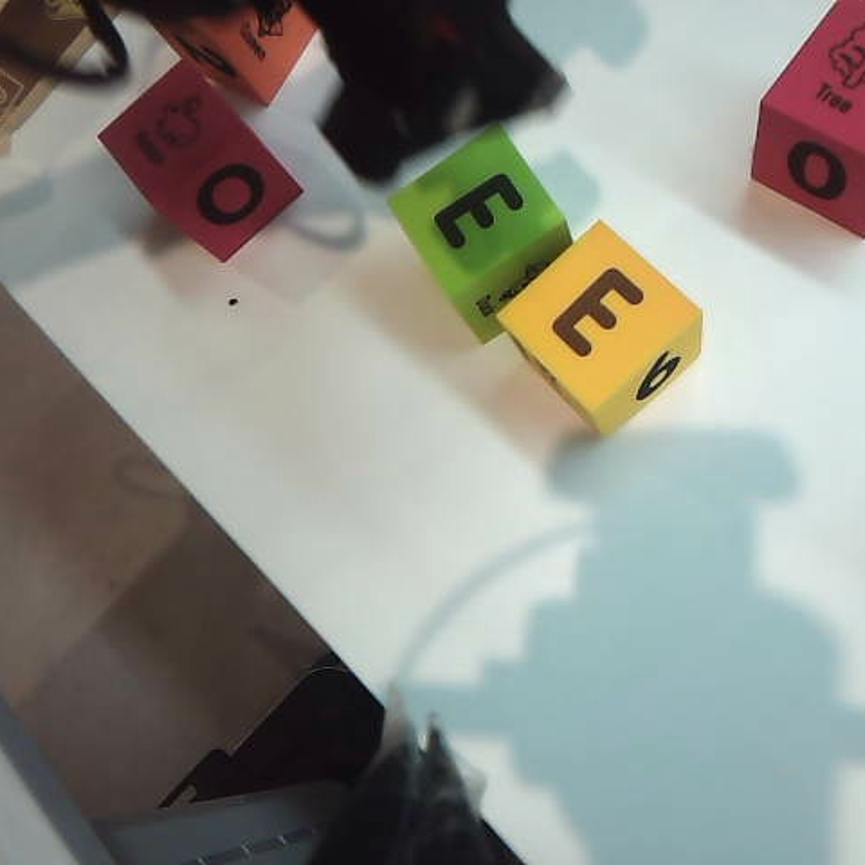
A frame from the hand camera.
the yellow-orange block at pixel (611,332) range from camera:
27 cm.
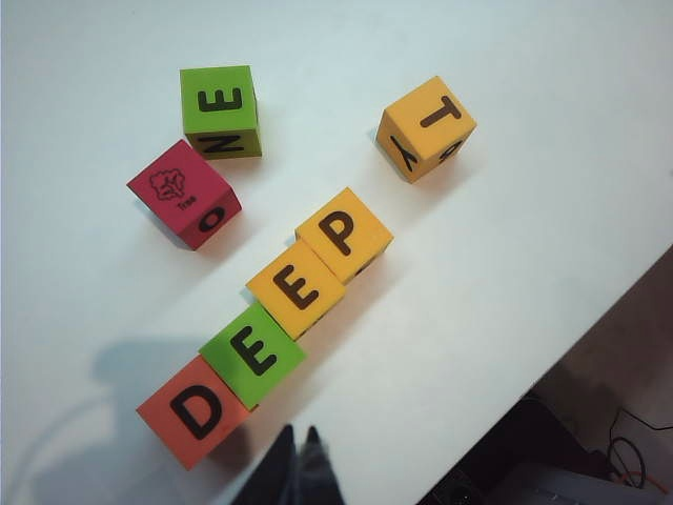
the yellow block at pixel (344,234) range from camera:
33 cm.
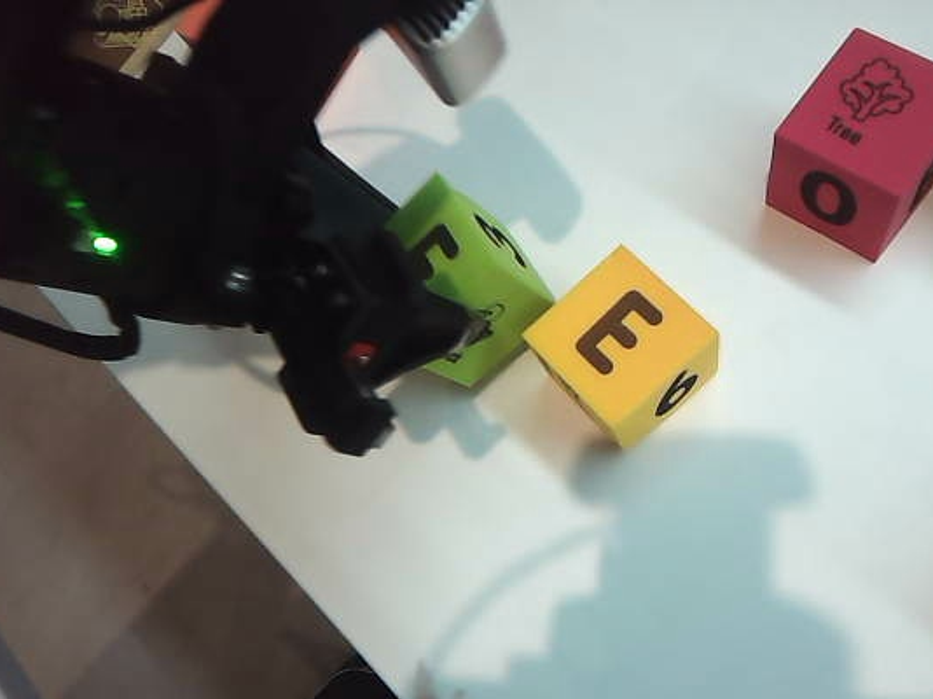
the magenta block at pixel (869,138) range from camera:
28 cm.
